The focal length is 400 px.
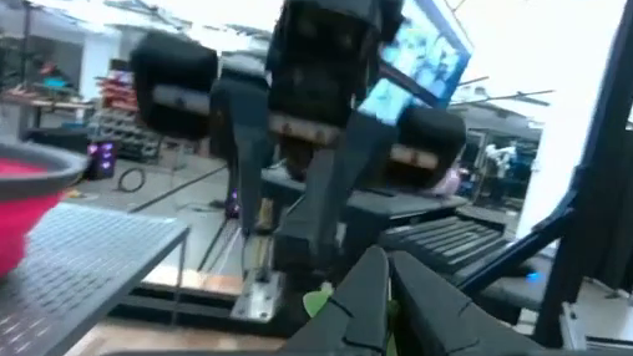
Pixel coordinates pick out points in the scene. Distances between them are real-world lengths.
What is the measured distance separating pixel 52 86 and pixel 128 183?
3.954 feet

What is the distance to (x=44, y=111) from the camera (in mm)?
4121

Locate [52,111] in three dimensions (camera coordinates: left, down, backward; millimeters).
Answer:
(2612, -658, -4248)

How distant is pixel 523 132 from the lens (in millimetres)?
3987

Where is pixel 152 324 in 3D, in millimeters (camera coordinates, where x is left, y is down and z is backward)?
(201, 181, -505)

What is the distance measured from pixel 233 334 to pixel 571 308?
1.497ft

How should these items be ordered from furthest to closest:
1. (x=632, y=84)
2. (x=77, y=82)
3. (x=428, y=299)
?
(x=77, y=82) → (x=632, y=84) → (x=428, y=299)

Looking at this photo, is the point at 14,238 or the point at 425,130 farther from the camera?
the point at 14,238

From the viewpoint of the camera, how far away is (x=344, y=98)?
0.23 m

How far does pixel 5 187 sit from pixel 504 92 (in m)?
4.50

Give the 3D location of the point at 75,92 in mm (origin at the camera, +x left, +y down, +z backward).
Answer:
(2510, -887, -4455)

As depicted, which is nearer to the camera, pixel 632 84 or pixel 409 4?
pixel 632 84

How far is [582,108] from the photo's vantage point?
134.72 inches

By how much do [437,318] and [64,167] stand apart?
33.7 centimetres

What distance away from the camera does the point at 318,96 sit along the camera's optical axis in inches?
9.18

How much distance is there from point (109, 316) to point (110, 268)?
21.7 cm

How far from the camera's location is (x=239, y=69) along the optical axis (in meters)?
0.23

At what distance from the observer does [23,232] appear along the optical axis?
0.27m

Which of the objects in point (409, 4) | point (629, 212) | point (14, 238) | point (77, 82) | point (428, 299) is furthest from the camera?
point (77, 82)

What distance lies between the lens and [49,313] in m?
0.25

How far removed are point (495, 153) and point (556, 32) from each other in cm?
129.0

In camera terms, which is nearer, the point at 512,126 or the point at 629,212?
the point at 629,212

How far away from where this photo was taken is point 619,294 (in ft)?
11.10
